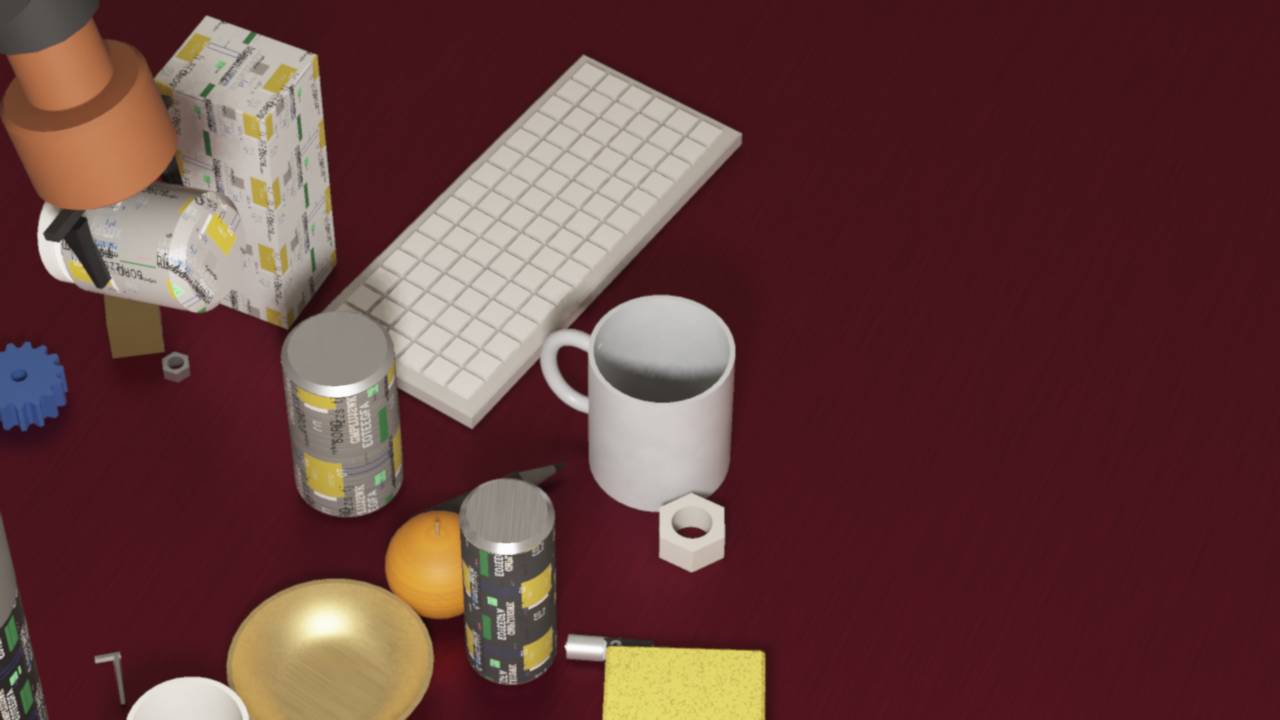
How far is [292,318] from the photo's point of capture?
2031mm

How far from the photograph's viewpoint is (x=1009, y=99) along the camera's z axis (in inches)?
85.51

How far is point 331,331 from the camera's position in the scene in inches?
73.62

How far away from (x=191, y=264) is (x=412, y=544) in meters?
0.266

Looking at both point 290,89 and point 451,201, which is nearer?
point 290,89

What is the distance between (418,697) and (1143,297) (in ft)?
1.843

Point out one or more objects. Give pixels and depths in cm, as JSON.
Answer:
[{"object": "can", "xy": [509, 580], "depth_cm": 177.5}, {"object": "gear", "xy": [30, 386], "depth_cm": 197.2}]

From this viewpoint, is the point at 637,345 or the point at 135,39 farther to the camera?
the point at 135,39

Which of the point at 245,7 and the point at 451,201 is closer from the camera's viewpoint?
the point at 451,201

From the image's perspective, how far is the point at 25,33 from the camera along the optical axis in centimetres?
156.7

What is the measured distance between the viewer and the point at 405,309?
6.644 feet

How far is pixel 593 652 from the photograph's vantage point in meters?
1.859

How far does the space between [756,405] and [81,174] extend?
0.532 m

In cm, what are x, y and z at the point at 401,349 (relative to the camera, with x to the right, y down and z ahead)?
(-14.9, -0.7, 200.0)

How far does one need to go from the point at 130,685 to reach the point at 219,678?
5.1cm

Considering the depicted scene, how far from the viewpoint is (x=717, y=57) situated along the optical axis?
219.5 centimetres

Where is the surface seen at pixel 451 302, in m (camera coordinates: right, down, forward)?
(-0.120, -0.037, 2.029)

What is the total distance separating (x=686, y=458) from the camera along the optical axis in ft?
6.251
